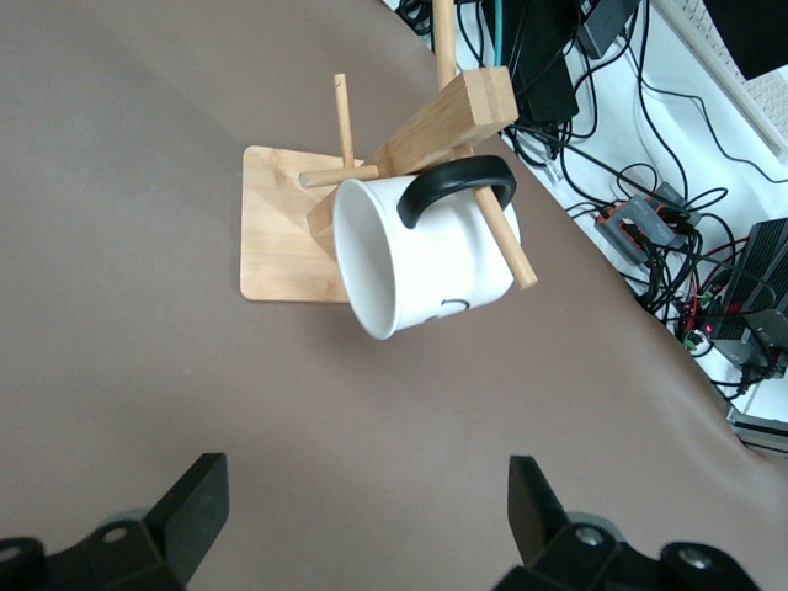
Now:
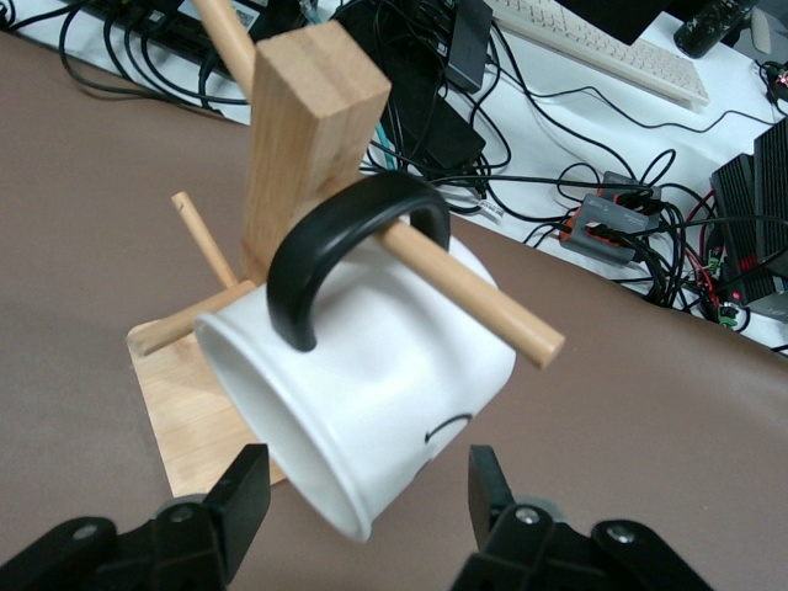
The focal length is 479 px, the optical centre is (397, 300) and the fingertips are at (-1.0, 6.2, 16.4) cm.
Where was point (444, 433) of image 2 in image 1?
[451, 306]
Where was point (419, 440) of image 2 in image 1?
[439, 301]
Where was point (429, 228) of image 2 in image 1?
[500, 196]
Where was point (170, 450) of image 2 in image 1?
[248, 246]
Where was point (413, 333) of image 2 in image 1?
[466, 245]
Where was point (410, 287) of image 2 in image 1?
[476, 221]
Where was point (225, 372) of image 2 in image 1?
[341, 217]
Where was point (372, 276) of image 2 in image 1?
[458, 204]
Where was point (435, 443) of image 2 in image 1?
[444, 309]
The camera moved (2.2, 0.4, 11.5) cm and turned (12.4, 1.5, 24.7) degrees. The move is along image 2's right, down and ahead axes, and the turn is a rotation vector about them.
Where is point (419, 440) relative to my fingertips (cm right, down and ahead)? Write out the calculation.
In image 1: (439, 301)
Lens distortion: small
Corrected for the turn = (439, 301) rotated by (-12.4, -1.5, -24.7) degrees = (446, 387)
Shift in y = 387 - 440 = -53 px
Pixels from centre = 387 - 300 = 87 px
Depth = (focal length * move down - pixels from centre * move ahead) / shift = (479 * 0.4 - 87 * 11.5) / (-53) = (191.6 - 1000.5) / (-53) = -808.9 / (-53) = 15.3 cm
Right of the camera = (x - centre x) * depth / focal length = (419 - 397) * 15.3 / 479 = 0.7 cm
Down from the camera = (y - centre y) * depth / focal length = (440 - 300) * 15.3 / 479 = 4.5 cm
Offset = (right, down, depth) - fingertips = (0.7, 4.5, 15.3) - (-1.0, 6.2, 16.4) = (1.7, -1.7, -1.1) cm
If I closed now, would that point be between the fingertips? no
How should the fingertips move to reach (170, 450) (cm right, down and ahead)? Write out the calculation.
In image 1: (248, 246)
Lens distortion: small
Corrected for the turn = (248, 246) rotated by (-12.4, -1.5, -24.7) degrees = (246, 419)
Shift in x = 246 - 170 = 76 px
Pixels from centre = 246 - 397 = -151 px
Depth = (focal length * move right - pixels from centre * move ahead) / shift = (479 * 2.2 - (-151) * 11.5) / 76 = (1053.8 - (-1736.5)) / 76 = 2790.3 / 76 = 36.7 cm
Right of the camera ~ -17.6 cm
Down from the camera ~ 11.6 cm
Offset = (right, down, depth) - fingertips = (-17.6, 11.6, 36.7) - (-1.0, 6.2, 16.4) = (-16.6, 5.4, 20.3) cm
If I closed now, would that point be between the fingertips? no
